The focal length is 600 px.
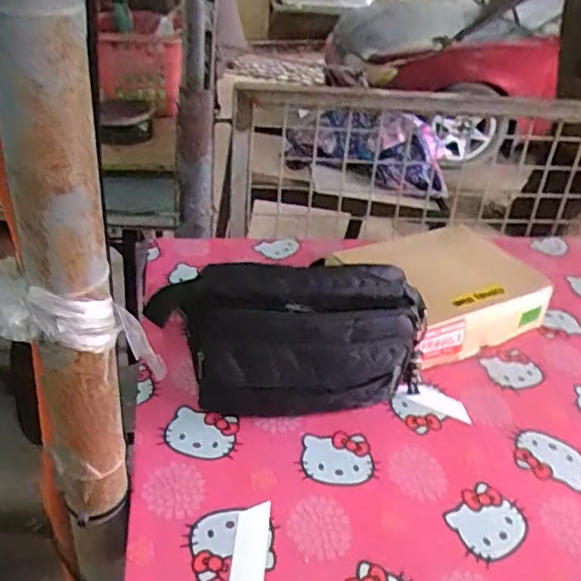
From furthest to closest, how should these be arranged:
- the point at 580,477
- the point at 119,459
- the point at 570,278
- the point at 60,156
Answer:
the point at 570,278
the point at 580,477
the point at 119,459
the point at 60,156

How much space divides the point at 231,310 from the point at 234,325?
0.053ft

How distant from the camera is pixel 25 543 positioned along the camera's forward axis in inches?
55.93

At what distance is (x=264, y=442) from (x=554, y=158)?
794 mm

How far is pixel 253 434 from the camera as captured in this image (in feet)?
2.236

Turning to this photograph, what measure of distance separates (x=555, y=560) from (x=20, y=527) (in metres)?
1.291

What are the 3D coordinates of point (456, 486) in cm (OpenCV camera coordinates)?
(17.7, 20.9, 63.9)

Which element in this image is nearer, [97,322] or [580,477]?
[97,322]

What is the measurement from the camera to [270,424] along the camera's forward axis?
694 mm

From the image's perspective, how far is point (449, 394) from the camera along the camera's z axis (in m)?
0.761

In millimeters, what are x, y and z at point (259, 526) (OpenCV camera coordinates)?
(-30, 230, 584)

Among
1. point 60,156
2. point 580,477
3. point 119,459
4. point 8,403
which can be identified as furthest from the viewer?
point 8,403

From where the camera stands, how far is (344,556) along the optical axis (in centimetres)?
56.2

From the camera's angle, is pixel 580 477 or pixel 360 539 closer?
pixel 360 539

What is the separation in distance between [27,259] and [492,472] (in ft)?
1.713

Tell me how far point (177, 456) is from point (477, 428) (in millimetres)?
354

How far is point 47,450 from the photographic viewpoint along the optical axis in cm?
54.2

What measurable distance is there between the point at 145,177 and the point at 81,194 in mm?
1099

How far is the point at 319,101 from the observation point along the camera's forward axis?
104.0 centimetres

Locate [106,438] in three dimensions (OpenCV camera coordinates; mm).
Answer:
(-159, 128, 518)

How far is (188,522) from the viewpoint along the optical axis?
22.95 inches

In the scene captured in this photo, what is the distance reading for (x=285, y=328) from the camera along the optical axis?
63.4cm

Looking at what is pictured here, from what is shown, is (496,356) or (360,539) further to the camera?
(496,356)
